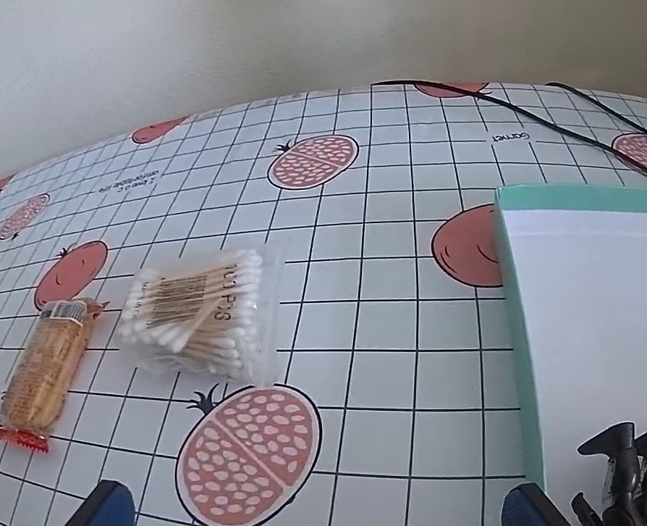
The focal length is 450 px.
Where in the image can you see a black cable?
[556, 127]

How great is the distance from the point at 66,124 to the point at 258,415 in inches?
21.72

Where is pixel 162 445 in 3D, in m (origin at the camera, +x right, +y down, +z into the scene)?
(-0.077, 0.083, 0.188)

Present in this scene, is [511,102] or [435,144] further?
[511,102]

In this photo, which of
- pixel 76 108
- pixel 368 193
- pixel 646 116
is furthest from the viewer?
pixel 76 108

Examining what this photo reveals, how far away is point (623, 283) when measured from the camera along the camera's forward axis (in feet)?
0.63

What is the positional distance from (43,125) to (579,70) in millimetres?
686

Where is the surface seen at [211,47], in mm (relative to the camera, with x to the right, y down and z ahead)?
(-122, -251, 457)

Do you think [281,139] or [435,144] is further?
[281,139]

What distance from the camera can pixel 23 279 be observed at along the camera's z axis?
320mm

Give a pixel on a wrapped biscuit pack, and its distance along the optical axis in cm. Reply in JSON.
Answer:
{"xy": [46, 372], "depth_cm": 20.4}

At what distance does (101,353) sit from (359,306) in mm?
153

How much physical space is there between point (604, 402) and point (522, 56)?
391 mm

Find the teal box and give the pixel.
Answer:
(513,307)

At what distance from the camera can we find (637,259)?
19.9 centimetres

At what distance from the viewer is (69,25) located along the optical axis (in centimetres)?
43.2

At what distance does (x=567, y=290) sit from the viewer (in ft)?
0.64

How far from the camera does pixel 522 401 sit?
16.4cm

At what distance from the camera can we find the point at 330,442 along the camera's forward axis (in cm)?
17.3

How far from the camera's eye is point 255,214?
29.2 centimetres
